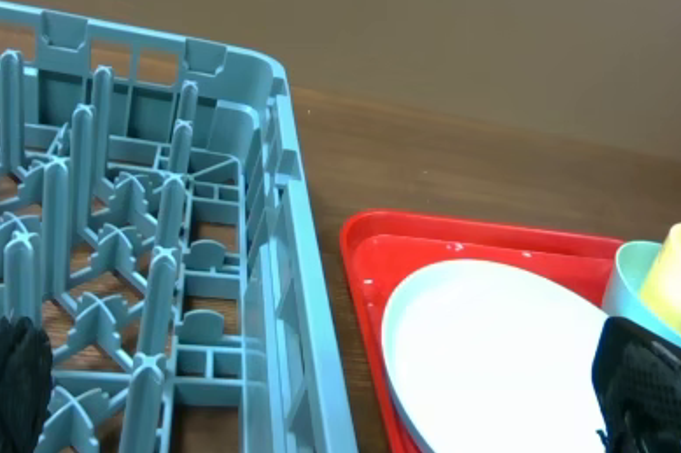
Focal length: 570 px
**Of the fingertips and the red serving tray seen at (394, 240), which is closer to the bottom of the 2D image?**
the fingertips

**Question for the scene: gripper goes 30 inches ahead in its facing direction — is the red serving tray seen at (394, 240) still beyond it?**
no

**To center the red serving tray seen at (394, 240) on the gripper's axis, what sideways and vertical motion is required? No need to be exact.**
right 2 inches, down 7 inches

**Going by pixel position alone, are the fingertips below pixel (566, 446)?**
no

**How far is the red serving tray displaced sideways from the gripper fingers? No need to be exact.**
right 2 inches

